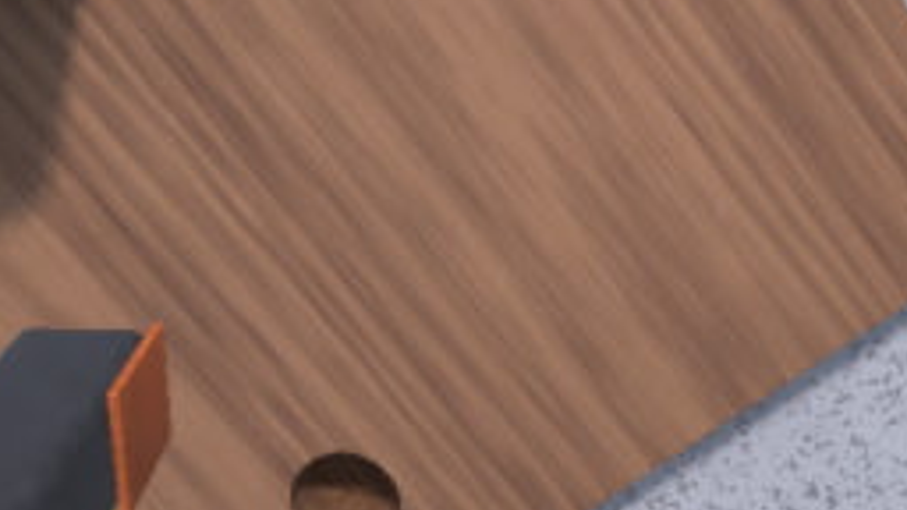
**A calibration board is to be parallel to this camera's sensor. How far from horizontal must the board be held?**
around 18°

